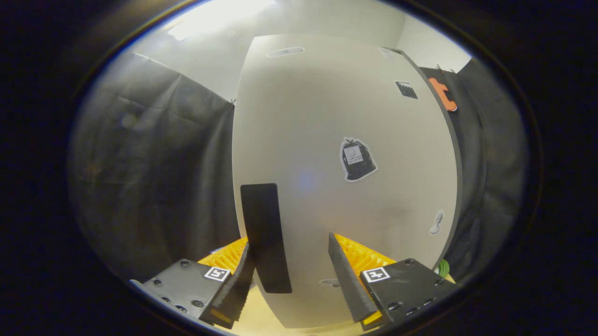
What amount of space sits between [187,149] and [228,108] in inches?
20.71

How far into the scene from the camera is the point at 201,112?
2.349ft

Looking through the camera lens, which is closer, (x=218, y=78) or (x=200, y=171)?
(x=200, y=171)

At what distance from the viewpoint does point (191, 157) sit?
2.198 ft

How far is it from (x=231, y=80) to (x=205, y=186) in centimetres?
156.9

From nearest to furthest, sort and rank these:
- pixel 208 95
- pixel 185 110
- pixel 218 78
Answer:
pixel 185 110
pixel 208 95
pixel 218 78

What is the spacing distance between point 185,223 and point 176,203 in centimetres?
12.3

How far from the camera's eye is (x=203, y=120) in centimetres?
74.4

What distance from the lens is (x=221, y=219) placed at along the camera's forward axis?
0.775m

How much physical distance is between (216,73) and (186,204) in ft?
5.770

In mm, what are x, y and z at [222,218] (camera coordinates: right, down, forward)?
(-474, 299, 783)

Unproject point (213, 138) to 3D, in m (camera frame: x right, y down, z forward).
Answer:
(-0.568, -0.261, 0.835)

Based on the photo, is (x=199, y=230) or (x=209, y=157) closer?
(x=199, y=230)

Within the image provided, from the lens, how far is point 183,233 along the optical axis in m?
0.540

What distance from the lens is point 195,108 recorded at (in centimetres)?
66.5

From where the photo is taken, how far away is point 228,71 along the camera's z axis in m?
1.317

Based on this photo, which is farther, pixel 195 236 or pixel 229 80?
pixel 229 80

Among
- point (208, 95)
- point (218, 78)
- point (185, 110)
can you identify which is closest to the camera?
point (185, 110)

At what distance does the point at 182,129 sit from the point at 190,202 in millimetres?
452

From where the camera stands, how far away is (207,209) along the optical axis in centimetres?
70.8

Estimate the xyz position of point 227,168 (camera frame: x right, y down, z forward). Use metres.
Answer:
(-0.485, -0.040, 0.899)

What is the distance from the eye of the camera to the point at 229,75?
1.347 meters

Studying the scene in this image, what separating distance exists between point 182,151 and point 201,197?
0.990ft
